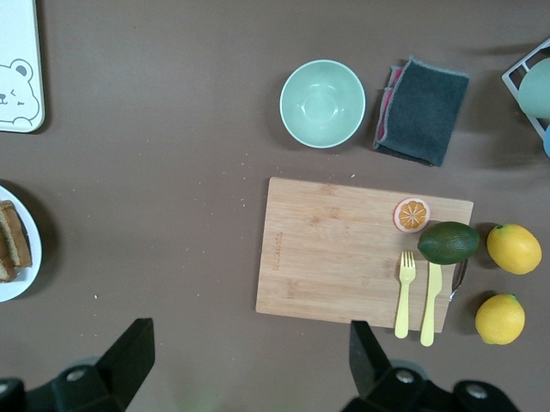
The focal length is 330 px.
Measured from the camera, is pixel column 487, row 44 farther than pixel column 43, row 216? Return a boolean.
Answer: false
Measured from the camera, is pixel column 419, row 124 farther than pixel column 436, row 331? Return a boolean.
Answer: false
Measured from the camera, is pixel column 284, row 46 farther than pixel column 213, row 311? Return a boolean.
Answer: false
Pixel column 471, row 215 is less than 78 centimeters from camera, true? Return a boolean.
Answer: true
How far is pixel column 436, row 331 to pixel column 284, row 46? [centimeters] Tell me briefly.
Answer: Around 54.0 centimeters, point to point.
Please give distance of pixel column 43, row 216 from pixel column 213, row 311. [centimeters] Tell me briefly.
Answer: roughly 34.0 centimeters
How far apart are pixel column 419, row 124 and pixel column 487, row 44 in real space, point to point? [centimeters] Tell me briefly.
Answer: Close to 15.6 centimeters.
